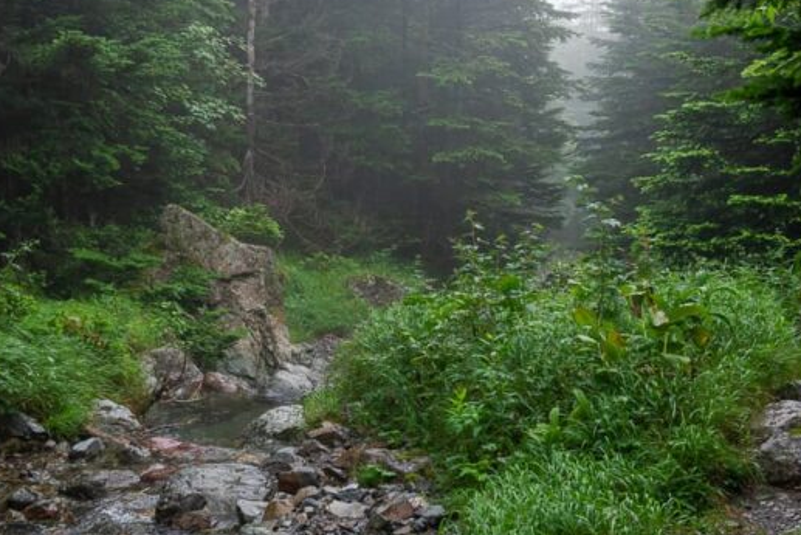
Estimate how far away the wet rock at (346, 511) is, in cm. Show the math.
Edges: (325, 508), (365, 511)
True size ≈ 32.6 cm
Apparent size = √((365 − 325)² + (511 − 508)²) = 40 px
Focal length ≈ 740 px
Distance from the camera = focal length × true size / apparent size = 740 × 32.6 / 40 = 603.1 cm
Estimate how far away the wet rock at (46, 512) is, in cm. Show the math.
Edges: (22, 511), (64, 511)
True size ≈ 35.0 cm
Apparent size = 64 − 22 = 42 px
Distance from the camera = focal length × true size / apparent size = 740 × 35.0 / 42 = 616.7 cm
